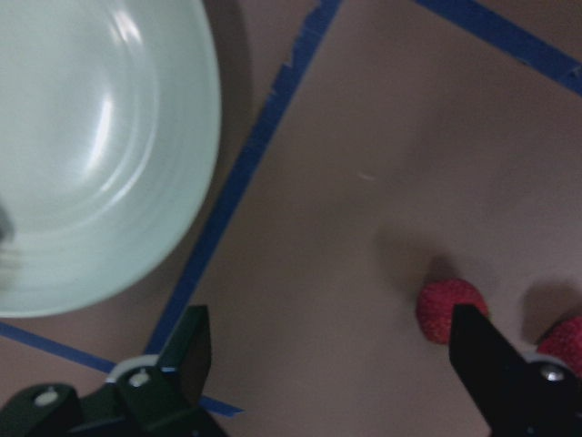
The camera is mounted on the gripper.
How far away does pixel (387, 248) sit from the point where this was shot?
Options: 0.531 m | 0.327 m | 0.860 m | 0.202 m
0.202 m
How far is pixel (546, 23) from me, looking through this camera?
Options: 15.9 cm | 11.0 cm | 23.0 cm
15.9 cm
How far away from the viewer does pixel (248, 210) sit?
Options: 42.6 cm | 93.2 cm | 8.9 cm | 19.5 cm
19.5 cm
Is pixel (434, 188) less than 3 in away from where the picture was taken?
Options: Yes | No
No
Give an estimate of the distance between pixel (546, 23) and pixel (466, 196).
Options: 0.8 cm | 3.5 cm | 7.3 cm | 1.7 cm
7.3 cm
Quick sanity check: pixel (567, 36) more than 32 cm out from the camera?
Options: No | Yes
No
